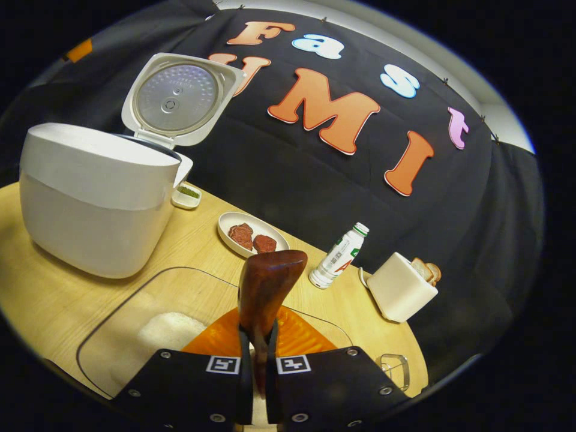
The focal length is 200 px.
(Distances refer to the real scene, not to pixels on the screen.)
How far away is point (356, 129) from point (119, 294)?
807mm

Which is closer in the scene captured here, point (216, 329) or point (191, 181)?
point (216, 329)

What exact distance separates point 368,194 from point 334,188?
137 mm

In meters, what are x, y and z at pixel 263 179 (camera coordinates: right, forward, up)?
(-0.088, 0.688, 0.154)

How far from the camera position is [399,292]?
43.4 cm

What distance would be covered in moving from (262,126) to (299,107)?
15.9 centimetres

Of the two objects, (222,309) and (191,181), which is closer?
(222,309)

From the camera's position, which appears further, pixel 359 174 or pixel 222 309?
pixel 359 174

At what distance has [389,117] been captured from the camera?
582mm

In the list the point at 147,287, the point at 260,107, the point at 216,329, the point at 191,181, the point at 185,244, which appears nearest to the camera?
the point at 216,329

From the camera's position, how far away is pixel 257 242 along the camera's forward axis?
484 mm

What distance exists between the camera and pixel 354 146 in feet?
2.07

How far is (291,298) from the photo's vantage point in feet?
1.18

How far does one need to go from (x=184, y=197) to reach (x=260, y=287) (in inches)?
20.69

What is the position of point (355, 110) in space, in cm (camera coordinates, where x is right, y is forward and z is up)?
(26.8, 58.4, 43.7)

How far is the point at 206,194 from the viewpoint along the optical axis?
2.153ft

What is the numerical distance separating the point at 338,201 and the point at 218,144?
51.3 cm

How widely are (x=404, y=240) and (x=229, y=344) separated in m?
0.86

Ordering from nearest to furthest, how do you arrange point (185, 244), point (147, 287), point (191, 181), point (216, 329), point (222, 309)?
1. point (216, 329)
2. point (147, 287)
3. point (222, 309)
4. point (185, 244)
5. point (191, 181)

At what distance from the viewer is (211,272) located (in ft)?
1.03

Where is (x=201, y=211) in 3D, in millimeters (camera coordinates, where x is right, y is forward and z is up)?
(-250, 517, 16)

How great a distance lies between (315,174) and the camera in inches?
26.48

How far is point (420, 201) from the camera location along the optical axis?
67.7 centimetres
